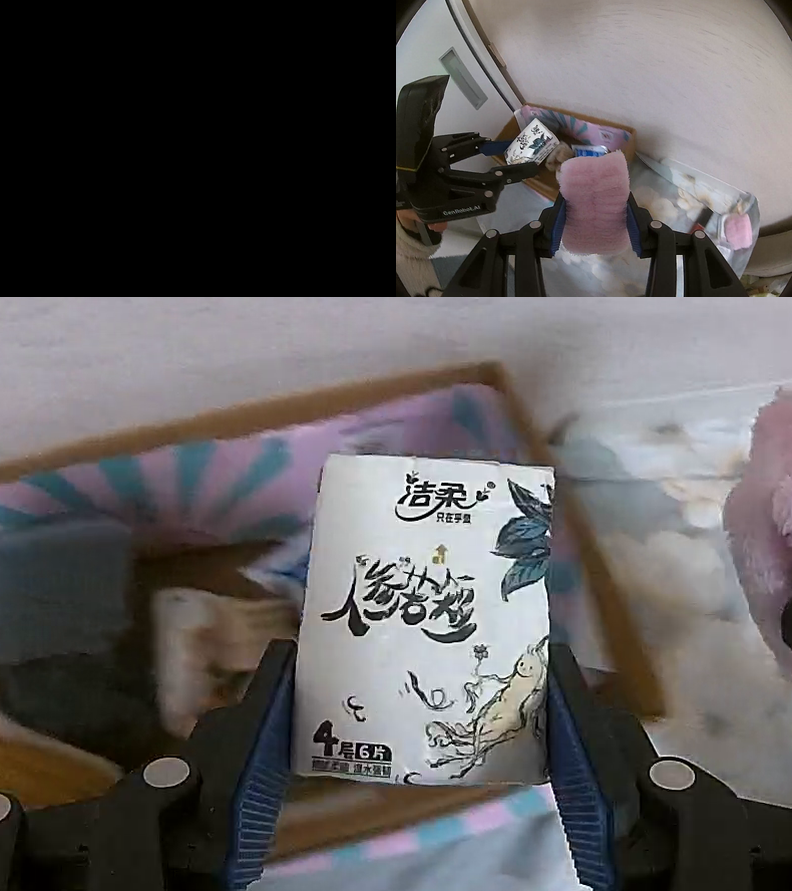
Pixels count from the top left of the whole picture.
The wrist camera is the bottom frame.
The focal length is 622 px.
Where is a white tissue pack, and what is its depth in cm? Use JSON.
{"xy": [428, 626], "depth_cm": 11.6}
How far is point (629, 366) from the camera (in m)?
0.326
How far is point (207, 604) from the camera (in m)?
0.285
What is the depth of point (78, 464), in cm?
26.2
